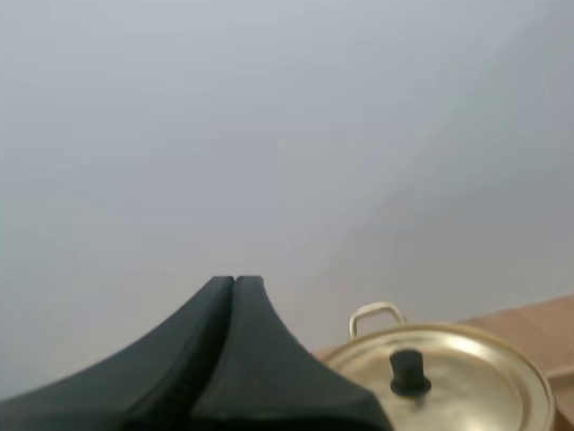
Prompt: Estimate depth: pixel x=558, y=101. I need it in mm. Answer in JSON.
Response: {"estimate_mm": 450}

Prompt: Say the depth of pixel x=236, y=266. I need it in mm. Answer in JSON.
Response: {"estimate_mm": 490}

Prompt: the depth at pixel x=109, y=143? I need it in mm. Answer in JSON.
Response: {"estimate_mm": 454}

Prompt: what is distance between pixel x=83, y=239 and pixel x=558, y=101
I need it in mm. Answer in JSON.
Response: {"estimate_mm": 556}

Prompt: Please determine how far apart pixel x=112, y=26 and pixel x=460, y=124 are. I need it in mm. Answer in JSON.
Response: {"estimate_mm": 385}

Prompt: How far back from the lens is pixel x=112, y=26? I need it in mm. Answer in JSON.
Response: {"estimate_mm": 424}

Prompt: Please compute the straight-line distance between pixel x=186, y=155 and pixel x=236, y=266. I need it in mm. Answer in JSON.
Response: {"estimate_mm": 140}

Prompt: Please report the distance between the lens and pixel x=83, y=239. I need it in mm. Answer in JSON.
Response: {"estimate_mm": 480}

